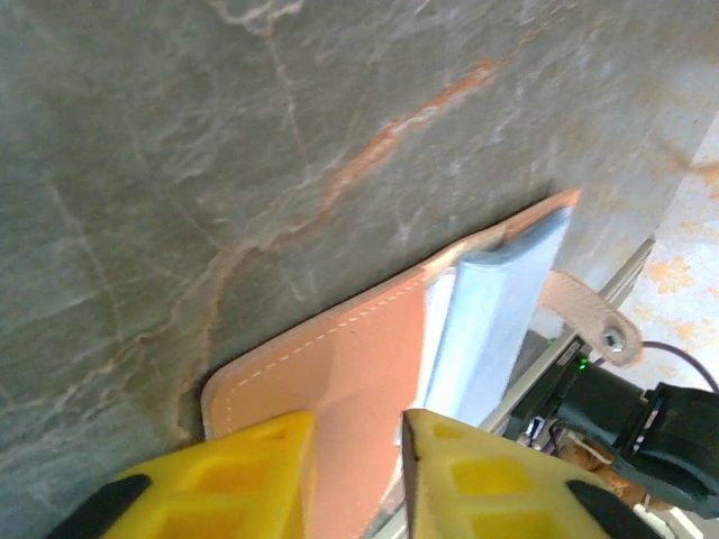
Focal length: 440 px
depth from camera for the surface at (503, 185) 132 mm
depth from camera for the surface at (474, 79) 95 mm
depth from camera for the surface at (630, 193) 299 mm
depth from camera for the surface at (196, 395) 75 mm
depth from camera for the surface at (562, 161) 163 mm
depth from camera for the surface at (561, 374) 377 mm
